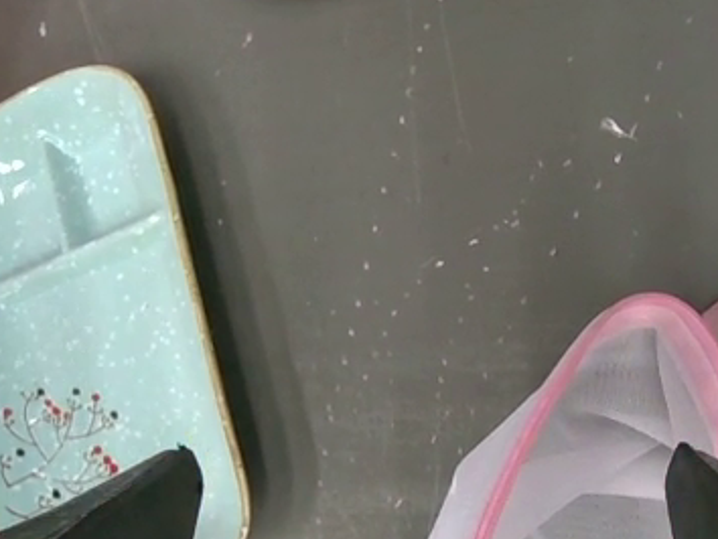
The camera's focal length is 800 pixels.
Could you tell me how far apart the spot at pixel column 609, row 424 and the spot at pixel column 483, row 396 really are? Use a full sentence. The distance from the spot at pixel column 609, row 424 to the spot at pixel column 483, row 396 is 5.6 cm.
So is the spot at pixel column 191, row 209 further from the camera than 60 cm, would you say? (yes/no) no
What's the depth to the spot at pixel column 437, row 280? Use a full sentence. From where the picture was taken, the spot at pixel column 437, row 280 is about 30.7 cm away.
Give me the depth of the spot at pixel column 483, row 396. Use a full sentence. From where the picture was taken, the spot at pixel column 483, row 396 is about 29.5 cm away.
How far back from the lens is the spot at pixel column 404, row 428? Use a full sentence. Seen from the camera, the spot at pixel column 404, row 428 lies at a depth of 30.8 cm.
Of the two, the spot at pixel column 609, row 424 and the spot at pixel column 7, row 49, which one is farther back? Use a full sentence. Comparing the spot at pixel column 7, row 49 and the spot at pixel column 609, row 424, the more distant object is the spot at pixel column 7, row 49.
